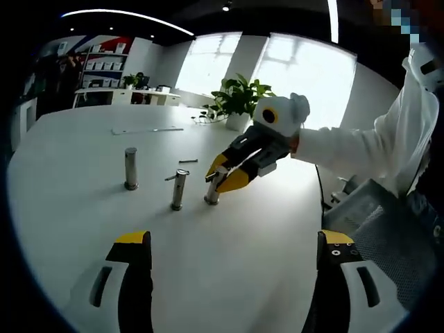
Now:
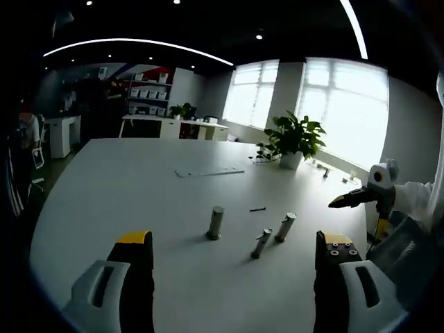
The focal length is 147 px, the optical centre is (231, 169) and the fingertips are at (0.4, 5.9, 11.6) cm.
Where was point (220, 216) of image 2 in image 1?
[133, 158]
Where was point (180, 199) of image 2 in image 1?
[108, 153]
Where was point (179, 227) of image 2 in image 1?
[100, 179]
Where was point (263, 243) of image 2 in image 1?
[179, 189]
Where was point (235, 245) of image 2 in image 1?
[153, 196]
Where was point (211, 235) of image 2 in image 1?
[127, 184]
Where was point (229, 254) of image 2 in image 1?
[147, 205]
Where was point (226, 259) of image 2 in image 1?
[141, 210]
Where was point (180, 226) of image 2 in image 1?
[102, 178]
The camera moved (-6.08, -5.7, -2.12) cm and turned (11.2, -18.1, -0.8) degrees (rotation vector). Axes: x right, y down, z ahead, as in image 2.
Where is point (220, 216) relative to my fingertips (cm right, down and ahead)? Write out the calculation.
In image 1: (133, 158)
Lens distortion: too large to triangulate
Estimated depth ≈ 23.5 cm
Right of the camera ≈ -1.7 cm
Down from the camera ≈ 7.8 cm
From the fingertips = (right, down, depth) - fingertips = (-1.7, 7.8, 23.5) - (0.4, 5.9, 11.6) = (-2.1, 1.9, 11.9) cm
Between the fingers? no
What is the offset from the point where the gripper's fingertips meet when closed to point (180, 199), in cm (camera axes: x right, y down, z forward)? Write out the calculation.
In image 1: (108, 153)
Lens distortion: too large to triangulate
Estimated depth ≈ 34.2 cm
Right of the camera ≈ -12.4 cm
Down from the camera ≈ 7.3 cm
From the fingertips = (right, down, depth) - fingertips = (-12.4, 7.3, 34.2) - (0.4, 5.9, 11.6) = (-12.8, 1.4, 22.6) cm
Between the fingers? no
